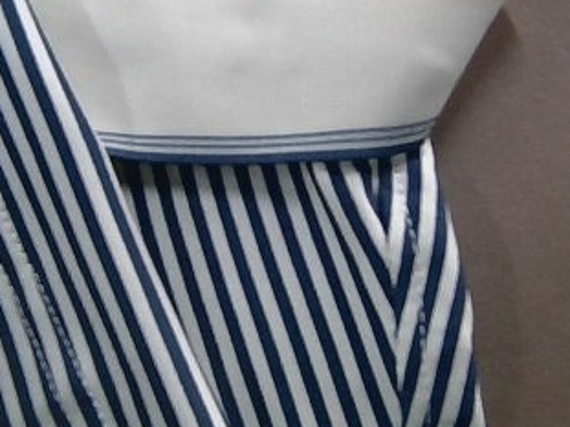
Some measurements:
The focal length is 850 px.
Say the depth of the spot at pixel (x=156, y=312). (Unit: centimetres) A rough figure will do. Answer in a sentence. From the lens, the spot at pixel (x=156, y=312) is about 18cm away.
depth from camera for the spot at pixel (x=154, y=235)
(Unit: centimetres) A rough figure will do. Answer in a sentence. The distance between the lens and the spot at pixel (x=154, y=235) is 19cm.
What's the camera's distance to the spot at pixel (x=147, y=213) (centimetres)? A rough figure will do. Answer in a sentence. Looking through the camera, the spot at pixel (x=147, y=213) is about 19cm away.
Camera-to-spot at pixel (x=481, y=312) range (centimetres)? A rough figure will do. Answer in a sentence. Seen from the camera, the spot at pixel (x=481, y=312) lies at a depth of 18cm.
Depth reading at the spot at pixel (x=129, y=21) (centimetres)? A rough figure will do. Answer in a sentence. From the lens, the spot at pixel (x=129, y=21) is about 19cm away.
